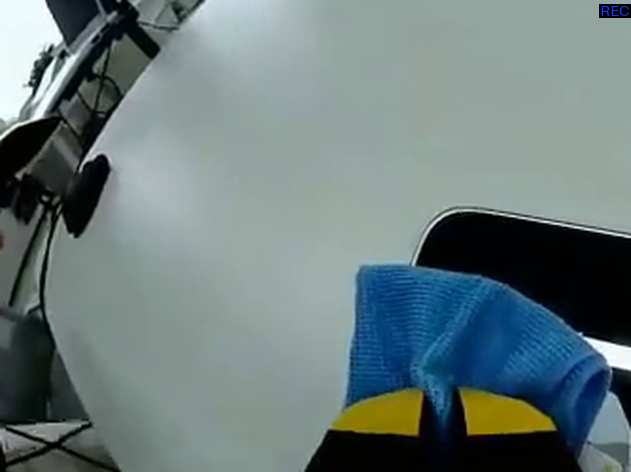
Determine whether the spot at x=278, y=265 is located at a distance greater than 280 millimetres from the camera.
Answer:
No
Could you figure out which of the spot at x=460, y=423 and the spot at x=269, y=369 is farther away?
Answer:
spot at x=269, y=369
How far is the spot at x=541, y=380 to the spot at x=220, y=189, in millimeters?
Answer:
235
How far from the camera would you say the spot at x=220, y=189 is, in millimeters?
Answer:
276
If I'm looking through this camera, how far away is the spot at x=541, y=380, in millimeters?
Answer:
94
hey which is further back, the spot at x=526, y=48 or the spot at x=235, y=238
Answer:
spot at x=235, y=238
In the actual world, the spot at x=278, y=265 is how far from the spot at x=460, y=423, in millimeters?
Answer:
137
